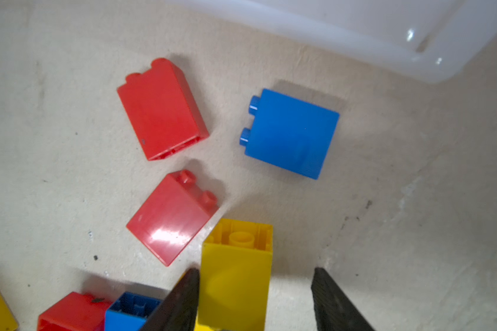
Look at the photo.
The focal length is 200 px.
Prompt: What width must the gripper clear to close on the blue lego at (288, 137) (centimeters)?
Response: 3.8 cm

Prompt: Is the yellow brick at (239, 243)'s width bigger than 5 cm? Write 1 for yes and 0 for no.
Response: 0

